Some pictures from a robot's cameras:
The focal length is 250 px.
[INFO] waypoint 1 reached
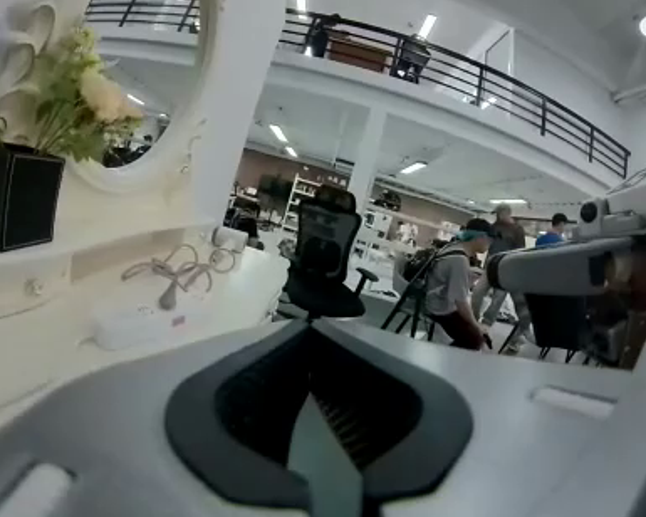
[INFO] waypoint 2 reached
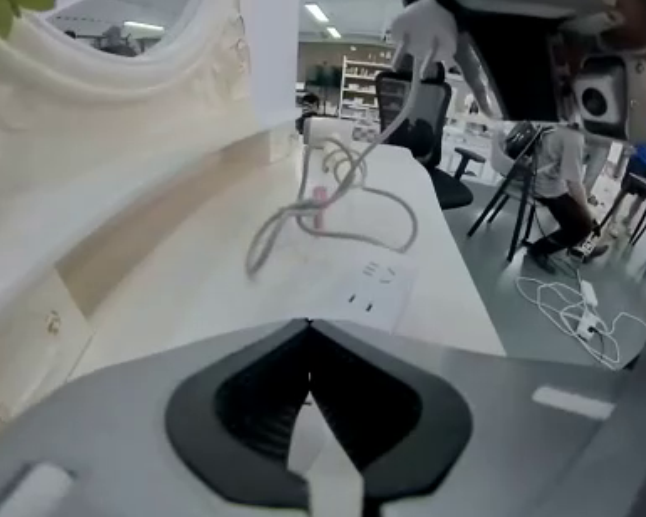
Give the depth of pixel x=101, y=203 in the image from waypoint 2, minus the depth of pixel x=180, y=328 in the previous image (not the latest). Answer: -24.5 cm
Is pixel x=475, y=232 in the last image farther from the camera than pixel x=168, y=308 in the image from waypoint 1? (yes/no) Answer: Yes
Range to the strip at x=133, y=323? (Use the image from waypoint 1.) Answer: 32.5 cm
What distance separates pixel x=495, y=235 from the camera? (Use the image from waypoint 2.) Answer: 181.6 cm
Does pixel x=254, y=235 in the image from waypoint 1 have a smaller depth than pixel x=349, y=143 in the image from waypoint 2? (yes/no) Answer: No
